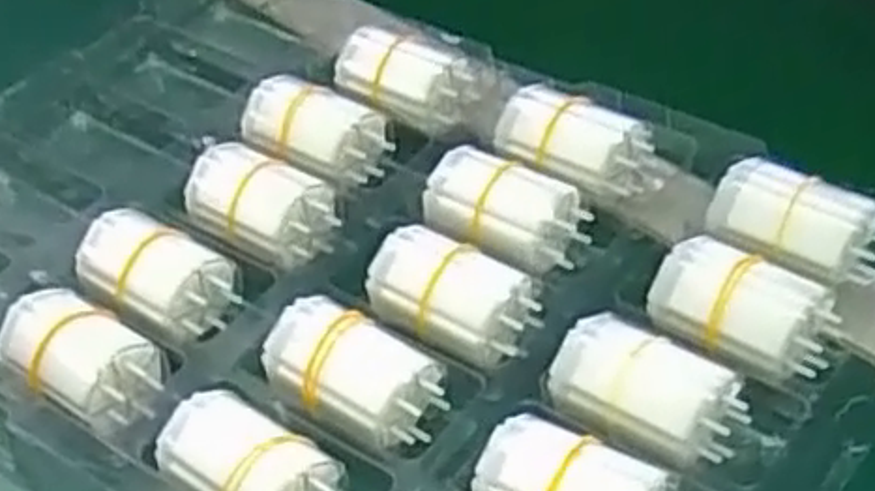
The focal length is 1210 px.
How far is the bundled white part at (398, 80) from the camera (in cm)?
55.3
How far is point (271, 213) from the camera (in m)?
0.487
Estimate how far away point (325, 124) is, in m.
0.515
